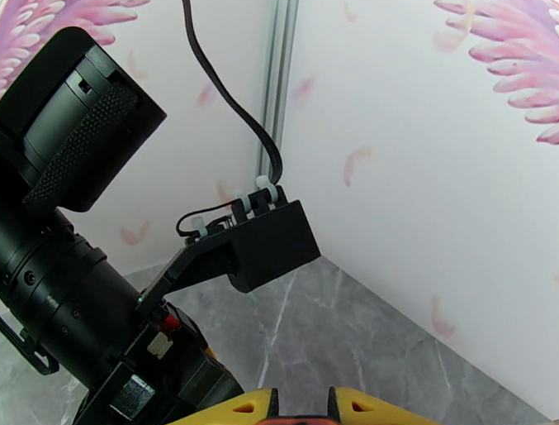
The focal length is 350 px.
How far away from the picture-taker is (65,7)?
345mm

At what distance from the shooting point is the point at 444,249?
0.42m

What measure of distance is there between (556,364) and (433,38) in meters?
0.45

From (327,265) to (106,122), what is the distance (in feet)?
1.69

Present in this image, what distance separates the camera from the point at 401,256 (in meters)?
0.48

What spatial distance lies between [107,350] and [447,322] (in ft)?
1.46

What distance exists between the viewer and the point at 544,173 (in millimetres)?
294

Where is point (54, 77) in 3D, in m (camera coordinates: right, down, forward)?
(-0.087, -0.052, 0.102)

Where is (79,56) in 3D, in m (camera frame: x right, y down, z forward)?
(-0.077, -0.059, 0.104)

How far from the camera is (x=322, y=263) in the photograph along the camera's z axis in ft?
1.96

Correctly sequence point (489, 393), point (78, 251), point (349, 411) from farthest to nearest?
point (489, 393) > point (78, 251) > point (349, 411)

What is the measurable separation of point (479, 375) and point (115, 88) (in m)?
0.51

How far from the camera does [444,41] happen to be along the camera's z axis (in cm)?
35.8

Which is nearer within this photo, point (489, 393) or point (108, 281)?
point (108, 281)

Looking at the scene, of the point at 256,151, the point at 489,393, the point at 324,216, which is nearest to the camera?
the point at 489,393

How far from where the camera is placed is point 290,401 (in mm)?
349

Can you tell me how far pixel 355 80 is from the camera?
0.49 metres

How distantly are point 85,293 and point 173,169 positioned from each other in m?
0.46

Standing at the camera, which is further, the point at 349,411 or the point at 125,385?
the point at 125,385

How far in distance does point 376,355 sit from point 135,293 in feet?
1.19

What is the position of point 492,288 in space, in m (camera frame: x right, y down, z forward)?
(0.267, 0.094, 0.369)

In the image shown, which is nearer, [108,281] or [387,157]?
[108,281]

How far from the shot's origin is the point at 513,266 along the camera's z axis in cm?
34.2
